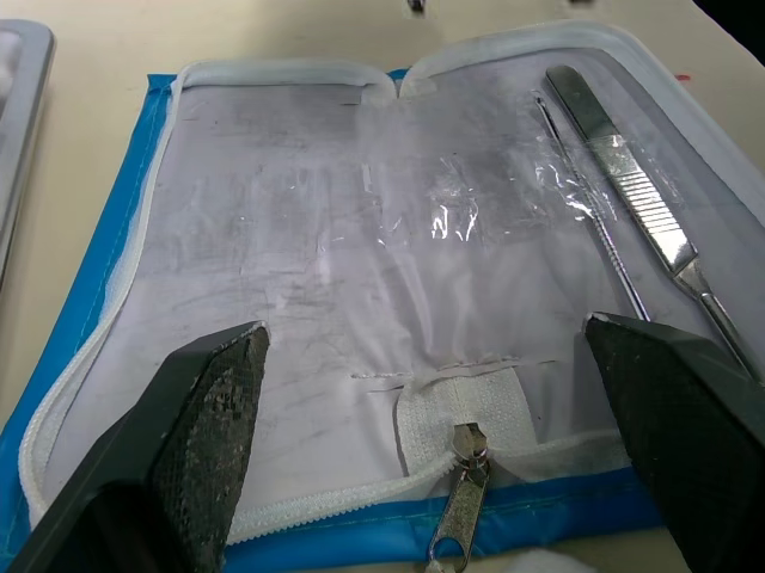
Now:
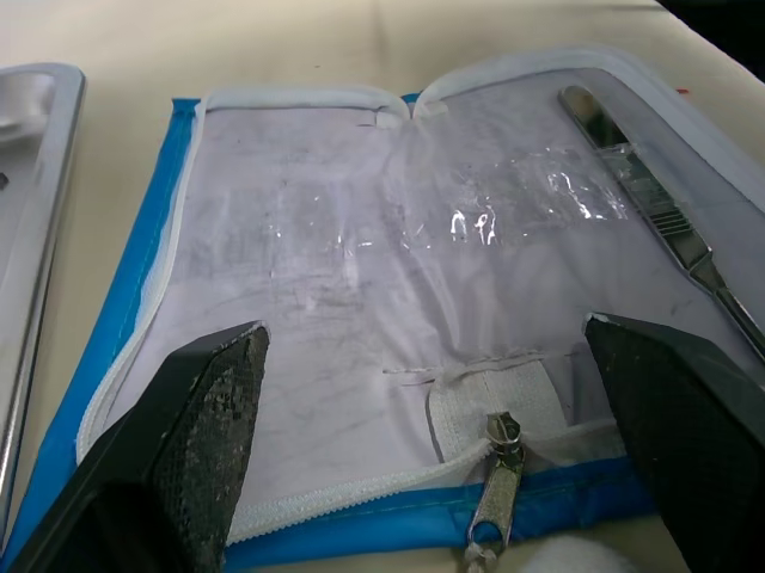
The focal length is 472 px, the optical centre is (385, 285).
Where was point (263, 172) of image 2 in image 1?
[239, 156]
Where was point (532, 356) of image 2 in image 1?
[506, 362]
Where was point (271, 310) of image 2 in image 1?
[240, 309]
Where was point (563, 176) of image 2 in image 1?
[551, 168]
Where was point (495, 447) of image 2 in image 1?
[460, 461]
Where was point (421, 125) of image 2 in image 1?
[407, 106]
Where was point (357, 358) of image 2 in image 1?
[326, 361]
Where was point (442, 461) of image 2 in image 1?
[406, 474]
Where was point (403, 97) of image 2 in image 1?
[390, 73]
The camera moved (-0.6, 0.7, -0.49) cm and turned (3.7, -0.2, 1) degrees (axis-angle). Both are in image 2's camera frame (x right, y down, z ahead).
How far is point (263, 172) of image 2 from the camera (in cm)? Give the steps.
Match in image 1: (239, 156)
Lens distortion: small
With the camera's turn undone = (239, 156) rotated by (-3.7, 0.2, -1) degrees = (241, 191)
Shift in x = 241 - 263 = -22 px
Pixels from centre = 241 - 385 = -144 px
Depth = (focal length · move right - pixels from centre · move ahead) / shift = (472 · (-0.6) - (-144) · (-0.49)) / (-22) = (-283.2 - 70.56) / (-22) = -353.76 / (-22) = 16.1 cm
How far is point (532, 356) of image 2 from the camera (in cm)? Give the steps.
Match in image 1: (506, 362)
Lens distortion: small
With the camera's turn undone = (506, 362) rotated by (-3.7, 0.2, -1) degrees = (511, 392)
Shift in y = 392 - 356 = 36 px
Pixels from centre = 392 - 285 = 107 px
Depth = (focal length · move down - pixels from centre · move ahead) / shift = (472 · 0.7 - 107 · (-0.49)) / 36 = (330.4 - (-52.43)) / 36 = 382.83 / 36 = 10.6 cm
